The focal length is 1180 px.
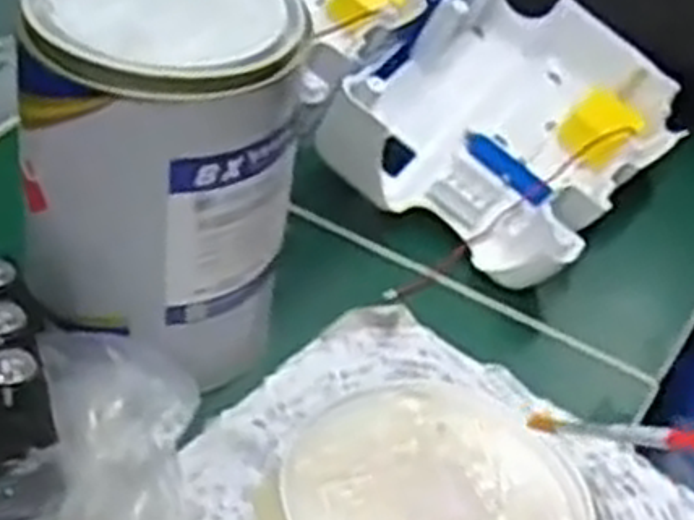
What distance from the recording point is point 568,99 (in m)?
0.692

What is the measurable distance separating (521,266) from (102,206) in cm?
21.3

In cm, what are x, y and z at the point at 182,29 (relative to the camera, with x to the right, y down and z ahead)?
(-5.9, -8.1, 42.3)

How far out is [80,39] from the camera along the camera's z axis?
1.324 feet

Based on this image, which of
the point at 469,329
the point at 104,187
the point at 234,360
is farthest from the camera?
the point at 469,329

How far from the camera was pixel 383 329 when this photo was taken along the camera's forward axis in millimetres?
536

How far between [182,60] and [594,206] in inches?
10.04

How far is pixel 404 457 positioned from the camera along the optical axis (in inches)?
18.51

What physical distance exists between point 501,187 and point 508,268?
5.0cm

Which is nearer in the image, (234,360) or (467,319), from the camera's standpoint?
(234,360)

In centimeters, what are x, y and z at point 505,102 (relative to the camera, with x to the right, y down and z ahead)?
(8.6, -8.6, 67.4)

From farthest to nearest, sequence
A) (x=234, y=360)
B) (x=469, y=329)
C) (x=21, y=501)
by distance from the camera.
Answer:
(x=469, y=329)
(x=234, y=360)
(x=21, y=501)

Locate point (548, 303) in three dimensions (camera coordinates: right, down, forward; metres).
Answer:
(0.101, 0.023, 0.607)

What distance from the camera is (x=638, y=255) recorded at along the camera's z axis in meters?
0.654

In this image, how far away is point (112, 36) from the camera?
410mm

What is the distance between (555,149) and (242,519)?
304mm

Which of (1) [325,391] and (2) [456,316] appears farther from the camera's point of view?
(2) [456,316]

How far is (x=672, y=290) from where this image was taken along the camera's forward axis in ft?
2.185

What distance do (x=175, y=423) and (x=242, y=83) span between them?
0.121m

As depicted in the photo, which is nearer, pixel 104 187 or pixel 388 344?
pixel 104 187

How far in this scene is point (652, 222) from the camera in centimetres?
66.3

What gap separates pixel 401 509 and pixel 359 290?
0.496ft

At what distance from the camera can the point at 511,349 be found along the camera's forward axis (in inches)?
22.12
